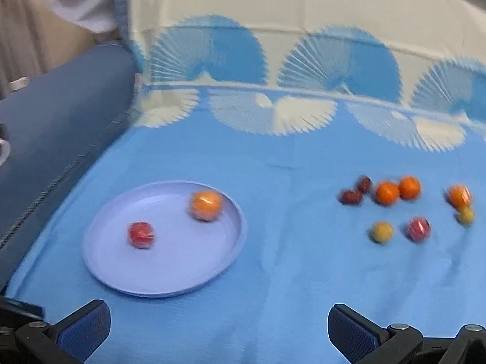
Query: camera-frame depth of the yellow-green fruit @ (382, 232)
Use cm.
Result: 38.3cm
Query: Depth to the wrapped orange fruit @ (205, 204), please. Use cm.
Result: 42.3cm
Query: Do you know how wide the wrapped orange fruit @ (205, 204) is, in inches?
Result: 1.7in
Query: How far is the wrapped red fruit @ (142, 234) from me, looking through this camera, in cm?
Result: 39.9cm
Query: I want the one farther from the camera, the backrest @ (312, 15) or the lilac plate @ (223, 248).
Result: The backrest
